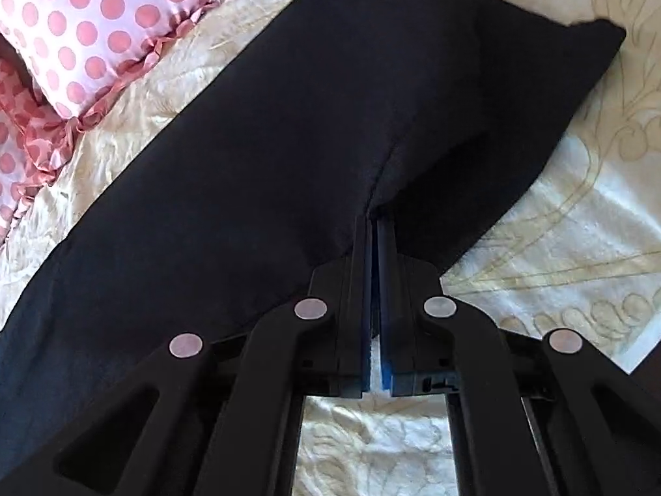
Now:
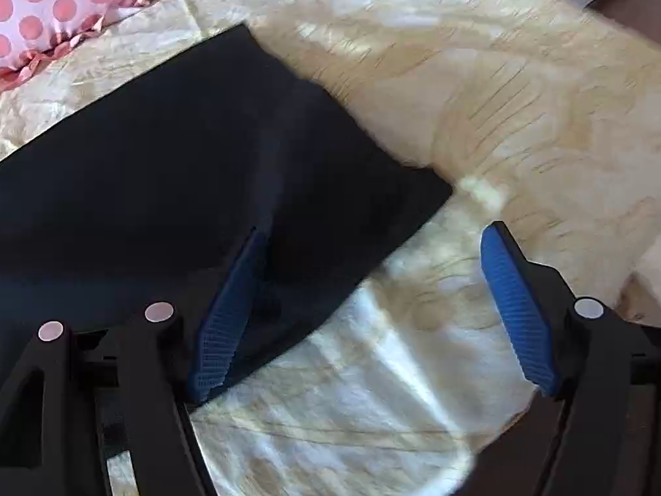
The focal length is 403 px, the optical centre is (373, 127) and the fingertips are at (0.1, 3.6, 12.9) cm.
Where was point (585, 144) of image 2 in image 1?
out of view
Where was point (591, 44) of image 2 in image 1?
out of view
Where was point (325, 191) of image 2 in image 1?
[512, 58]
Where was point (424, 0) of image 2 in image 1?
out of view
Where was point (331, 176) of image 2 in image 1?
[513, 45]
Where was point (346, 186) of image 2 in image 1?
[530, 51]
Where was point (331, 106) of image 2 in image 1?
out of view
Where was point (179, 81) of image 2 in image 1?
[322, 6]
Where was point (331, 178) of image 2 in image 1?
[514, 47]
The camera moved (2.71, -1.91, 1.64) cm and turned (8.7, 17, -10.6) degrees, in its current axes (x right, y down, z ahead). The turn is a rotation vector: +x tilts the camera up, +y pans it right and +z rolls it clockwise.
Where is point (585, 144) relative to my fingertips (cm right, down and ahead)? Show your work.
Same point in image 1: out of view, so can't triangulate
Depth ≈ 14.5 cm
Right of the camera ≈ 8.4 cm
Down from the camera ≈ 0.7 cm
From the fingertips = (right, down, depth) - fingertips = (8.4, 0.7, 14.5) - (0.1, 3.6, 12.9) = (8.3, -2.9, 1.6) cm
Between the fingers? no
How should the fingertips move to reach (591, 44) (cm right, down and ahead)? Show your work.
Same point in image 1: out of view, so can't triangulate
Depth ≈ 19.4 cm
Right of the camera ≈ 11.9 cm
Down from the camera ≈ -4.5 cm
From the fingertips = (right, down, depth) - fingertips = (11.9, -4.5, 19.4) - (0.1, 3.6, 12.9) = (11.8, -8.1, 6.5) cm
Between the fingers? no
